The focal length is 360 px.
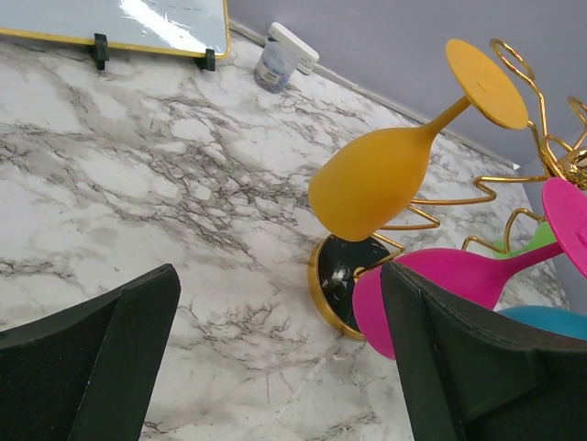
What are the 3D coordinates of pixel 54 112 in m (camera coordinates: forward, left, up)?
(0.403, 0.275, 0.128)

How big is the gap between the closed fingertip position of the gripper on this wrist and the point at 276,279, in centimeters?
30.2

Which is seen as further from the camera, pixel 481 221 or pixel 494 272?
pixel 481 221

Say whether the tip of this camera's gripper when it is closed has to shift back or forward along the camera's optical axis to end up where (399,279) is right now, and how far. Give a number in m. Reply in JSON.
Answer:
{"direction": "back", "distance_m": 0.023}

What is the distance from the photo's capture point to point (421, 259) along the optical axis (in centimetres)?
26.7

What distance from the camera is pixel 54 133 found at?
392 mm

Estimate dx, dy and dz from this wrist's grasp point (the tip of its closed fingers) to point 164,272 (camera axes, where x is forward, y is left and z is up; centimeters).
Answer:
(-1.6, 4.2, 0.1)

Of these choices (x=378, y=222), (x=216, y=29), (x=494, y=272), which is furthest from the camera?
(x=216, y=29)

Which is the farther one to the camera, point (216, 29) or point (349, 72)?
point (349, 72)

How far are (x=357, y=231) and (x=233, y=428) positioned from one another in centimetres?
22.6

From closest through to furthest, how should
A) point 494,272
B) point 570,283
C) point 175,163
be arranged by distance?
1. point 494,272
2. point 175,163
3. point 570,283

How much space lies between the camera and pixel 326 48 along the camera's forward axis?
0.697m

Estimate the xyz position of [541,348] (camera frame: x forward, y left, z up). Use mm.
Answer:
(58, -40, -20)

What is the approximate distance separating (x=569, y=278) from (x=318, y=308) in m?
0.687

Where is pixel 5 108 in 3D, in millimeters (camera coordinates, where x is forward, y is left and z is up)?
(378, 310, 124)

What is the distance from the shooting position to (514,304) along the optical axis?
670mm

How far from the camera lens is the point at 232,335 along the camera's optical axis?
0.388 meters

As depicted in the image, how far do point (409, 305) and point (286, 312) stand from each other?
331 millimetres

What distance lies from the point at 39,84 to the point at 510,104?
0.479m

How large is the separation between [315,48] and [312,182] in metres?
0.473

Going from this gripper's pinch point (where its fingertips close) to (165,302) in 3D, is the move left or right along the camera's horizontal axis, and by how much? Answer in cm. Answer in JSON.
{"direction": "left", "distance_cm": 4.1}

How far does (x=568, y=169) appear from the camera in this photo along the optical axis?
0.883ft

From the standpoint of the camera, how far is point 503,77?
252 millimetres

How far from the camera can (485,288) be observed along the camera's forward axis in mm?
236

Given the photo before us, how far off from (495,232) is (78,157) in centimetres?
76.0

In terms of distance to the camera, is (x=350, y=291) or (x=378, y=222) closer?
(x=378, y=222)

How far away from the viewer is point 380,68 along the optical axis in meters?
0.735
